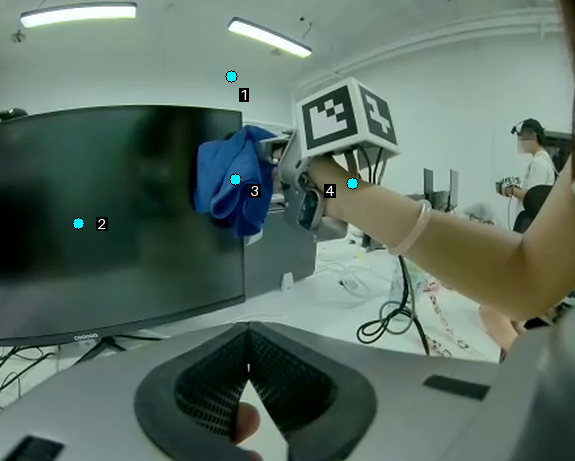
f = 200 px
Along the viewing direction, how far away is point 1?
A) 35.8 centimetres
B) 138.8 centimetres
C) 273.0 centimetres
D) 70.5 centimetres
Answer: C
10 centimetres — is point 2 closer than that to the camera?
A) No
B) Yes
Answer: A
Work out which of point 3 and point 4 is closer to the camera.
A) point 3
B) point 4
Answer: B
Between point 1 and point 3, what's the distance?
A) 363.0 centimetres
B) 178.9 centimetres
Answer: A
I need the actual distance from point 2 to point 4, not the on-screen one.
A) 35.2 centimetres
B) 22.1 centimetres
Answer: A
